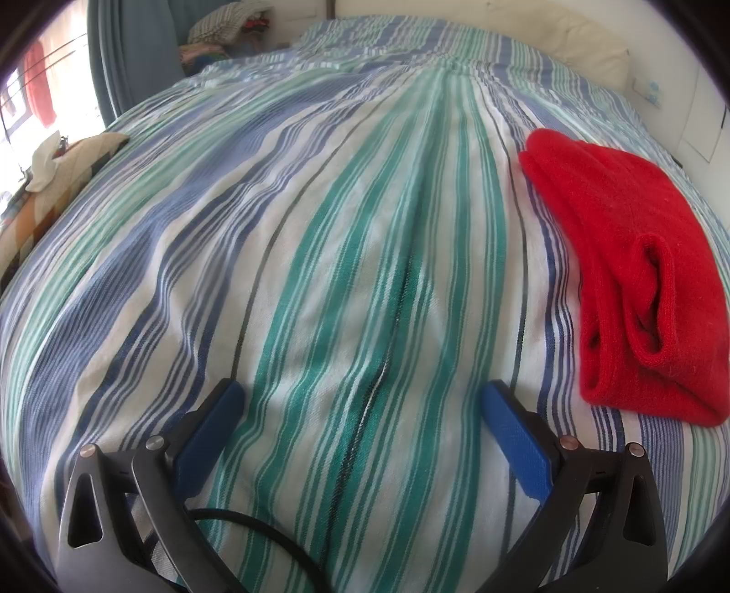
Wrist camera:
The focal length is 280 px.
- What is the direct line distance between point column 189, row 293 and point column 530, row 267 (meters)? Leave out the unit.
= 0.157
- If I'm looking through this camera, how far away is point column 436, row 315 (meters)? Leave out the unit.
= 0.099
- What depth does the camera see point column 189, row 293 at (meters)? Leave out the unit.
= 0.108
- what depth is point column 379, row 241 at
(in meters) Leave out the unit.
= 0.120
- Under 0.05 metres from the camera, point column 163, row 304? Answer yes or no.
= no
